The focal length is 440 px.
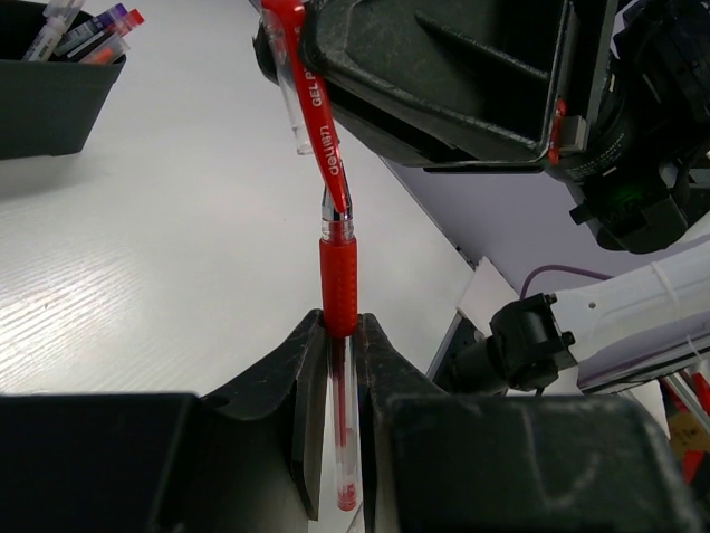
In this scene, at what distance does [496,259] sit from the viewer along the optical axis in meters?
0.758

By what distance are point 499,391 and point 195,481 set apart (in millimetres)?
507

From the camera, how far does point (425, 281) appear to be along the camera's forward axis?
61.2cm

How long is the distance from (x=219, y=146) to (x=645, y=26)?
0.399 metres

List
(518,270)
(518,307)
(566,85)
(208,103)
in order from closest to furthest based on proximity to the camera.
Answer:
1. (566,85)
2. (518,307)
3. (208,103)
4. (518,270)

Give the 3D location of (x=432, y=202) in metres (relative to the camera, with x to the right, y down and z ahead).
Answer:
(0.135, -0.111, 0.763)

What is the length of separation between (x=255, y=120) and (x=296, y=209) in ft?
0.440

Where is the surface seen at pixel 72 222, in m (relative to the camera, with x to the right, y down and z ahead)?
(-0.212, -0.033, 0.326)

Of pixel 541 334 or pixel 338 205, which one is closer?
pixel 338 205

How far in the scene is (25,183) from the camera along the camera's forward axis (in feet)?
1.044

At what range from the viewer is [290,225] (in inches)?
19.15

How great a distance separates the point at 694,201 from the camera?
0.774 ft

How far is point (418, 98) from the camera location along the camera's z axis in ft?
0.358

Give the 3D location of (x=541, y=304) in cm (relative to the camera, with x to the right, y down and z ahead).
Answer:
(19.4, 3.9, 44.8)

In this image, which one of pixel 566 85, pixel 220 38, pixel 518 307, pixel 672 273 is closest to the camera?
pixel 566 85

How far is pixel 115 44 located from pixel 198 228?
15.5 cm

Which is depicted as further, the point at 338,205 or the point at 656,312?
the point at 656,312

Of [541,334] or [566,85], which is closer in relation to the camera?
[566,85]

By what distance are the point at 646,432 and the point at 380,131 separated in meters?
0.111

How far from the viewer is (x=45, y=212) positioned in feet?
1.041

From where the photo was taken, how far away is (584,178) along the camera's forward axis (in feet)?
0.738

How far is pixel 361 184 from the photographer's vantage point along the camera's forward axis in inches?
24.83

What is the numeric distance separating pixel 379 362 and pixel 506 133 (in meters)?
0.075
